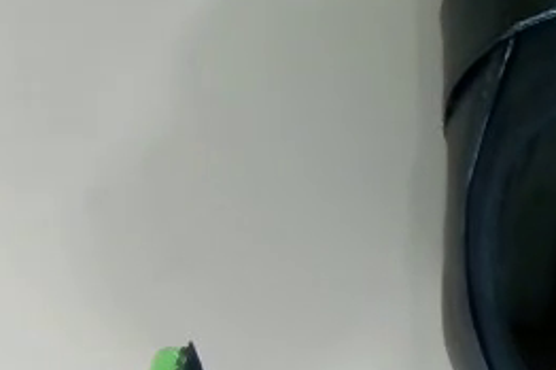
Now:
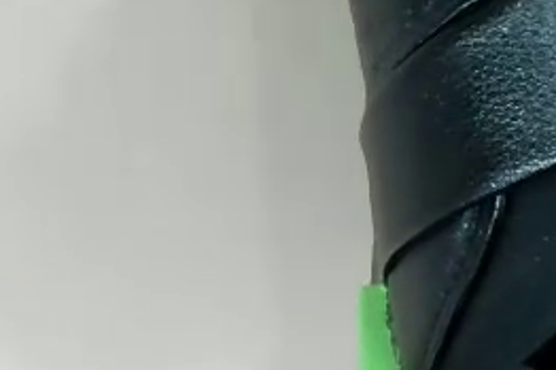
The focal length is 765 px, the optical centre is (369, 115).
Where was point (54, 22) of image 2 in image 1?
[132, 108]
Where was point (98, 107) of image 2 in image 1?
[179, 180]
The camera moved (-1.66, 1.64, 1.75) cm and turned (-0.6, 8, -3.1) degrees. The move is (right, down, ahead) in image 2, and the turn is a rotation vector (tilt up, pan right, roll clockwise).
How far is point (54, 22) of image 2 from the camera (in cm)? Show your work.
In image 1: (132, 108)
Lens distortion: too large to triangulate
Depth: about 20.0 cm
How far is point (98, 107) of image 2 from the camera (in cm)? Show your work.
In image 1: (179, 180)
Lens distortion: too large to triangulate
Depth: about 21.1 cm
